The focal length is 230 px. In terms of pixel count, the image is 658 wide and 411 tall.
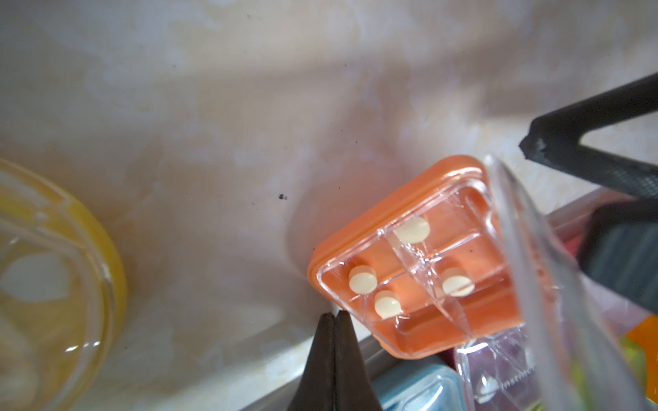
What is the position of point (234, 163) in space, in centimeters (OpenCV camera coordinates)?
(-3.3, -1.2, 8.0)

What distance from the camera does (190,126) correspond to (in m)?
0.075

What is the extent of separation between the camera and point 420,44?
9.4cm

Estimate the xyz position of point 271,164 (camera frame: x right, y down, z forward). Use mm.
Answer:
(-21, -12, 84)

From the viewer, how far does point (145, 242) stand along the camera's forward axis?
0.076 meters

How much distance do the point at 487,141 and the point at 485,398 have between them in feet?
0.394

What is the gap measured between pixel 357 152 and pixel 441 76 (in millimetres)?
49

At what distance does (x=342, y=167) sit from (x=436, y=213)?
38 millimetres

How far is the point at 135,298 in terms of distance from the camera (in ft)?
0.255

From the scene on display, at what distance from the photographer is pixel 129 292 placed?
7.7 centimetres

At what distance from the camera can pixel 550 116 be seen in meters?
0.086

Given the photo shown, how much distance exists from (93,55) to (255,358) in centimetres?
10.9

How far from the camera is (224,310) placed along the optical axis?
0.286 ft

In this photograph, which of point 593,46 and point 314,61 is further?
point 593,46

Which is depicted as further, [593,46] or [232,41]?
[593,46]

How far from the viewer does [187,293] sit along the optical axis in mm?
82

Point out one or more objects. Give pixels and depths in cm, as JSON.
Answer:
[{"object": "maroon pillbox", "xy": [498, 370], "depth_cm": 11.6}, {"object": "orange four-cell pillbox", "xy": [412, 271], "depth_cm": 8.2}]

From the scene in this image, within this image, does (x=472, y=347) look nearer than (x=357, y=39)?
No
